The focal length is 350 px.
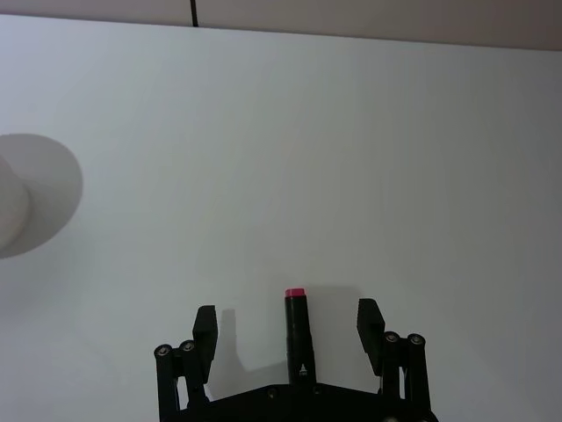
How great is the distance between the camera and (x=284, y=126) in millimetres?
284

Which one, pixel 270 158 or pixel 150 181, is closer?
pixel 150 181

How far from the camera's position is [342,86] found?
30.8 centimetres

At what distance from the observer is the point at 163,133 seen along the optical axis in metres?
0.27

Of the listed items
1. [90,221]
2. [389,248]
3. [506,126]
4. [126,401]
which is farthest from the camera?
[506,126]

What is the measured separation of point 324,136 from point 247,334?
0.17 m

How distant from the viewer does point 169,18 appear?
0.30 metres

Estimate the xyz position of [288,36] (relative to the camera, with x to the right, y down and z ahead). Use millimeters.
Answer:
(9, -164, 323)

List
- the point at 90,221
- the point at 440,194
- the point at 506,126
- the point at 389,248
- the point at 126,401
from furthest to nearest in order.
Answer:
the point at 506,126 > the point at 440,194 > the point at 389,248 > the point at 90,221 > the point at 126,401

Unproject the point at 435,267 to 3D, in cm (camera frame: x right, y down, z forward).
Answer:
(11.6, 4.2, 25.6)

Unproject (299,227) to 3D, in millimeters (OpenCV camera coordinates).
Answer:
(14, 11, 252)

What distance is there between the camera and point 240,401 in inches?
4.24

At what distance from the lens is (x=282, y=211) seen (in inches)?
10.04

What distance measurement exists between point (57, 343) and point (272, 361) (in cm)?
12.9

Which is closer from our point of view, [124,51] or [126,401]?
[126,401]

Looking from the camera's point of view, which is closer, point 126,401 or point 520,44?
point 126,401

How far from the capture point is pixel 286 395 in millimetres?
109

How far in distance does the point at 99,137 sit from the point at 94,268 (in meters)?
0.10

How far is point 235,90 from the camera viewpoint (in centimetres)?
29.2

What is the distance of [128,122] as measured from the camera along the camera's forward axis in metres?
0.27

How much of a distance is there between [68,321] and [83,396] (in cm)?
4.5

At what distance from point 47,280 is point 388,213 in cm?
24.0

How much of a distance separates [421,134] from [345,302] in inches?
6.45
